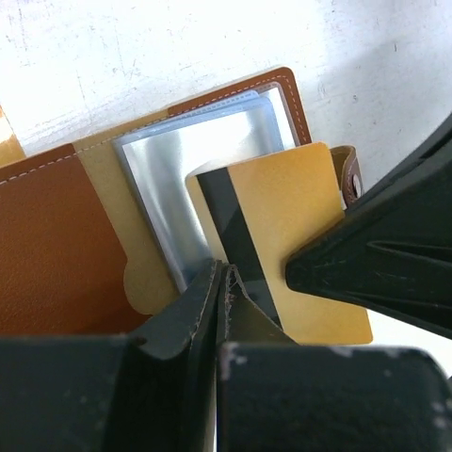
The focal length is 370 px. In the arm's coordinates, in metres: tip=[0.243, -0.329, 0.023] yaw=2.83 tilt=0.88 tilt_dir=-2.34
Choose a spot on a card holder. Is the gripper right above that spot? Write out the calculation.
Card holder: pixel (45, 245)
Going straight down, the gripper lands at: (217, 271)
Gap right in the picture ≈ -0.063 m
Gap up in the picture ≈ 0.016 m
Picture right, in the arm's axes = (cos(yaw), sin(yaw)) = (cos(2.83), sin(2.83)) = (-0.952, 0.307)
Picture up, in the arm's axes = (-sin(yaw), cos(yaw)) = (-0.307, -0.952)
Move = gap right × picture right + gap up × picture up = -0.063 × (-0.952, 0.307) + 0.016 × (-0.307, -0.952) = (0.055, -0.035) m
Target = tip + move = (0.243, -0.329) + (0.055, -0.035) = (0.298, -0.364) m
Distance to move = √(0.055² + (-0.035)²) = 0.065 m
Lined up (within 0.02 m)? 0.065 ≥ 0.02, so no
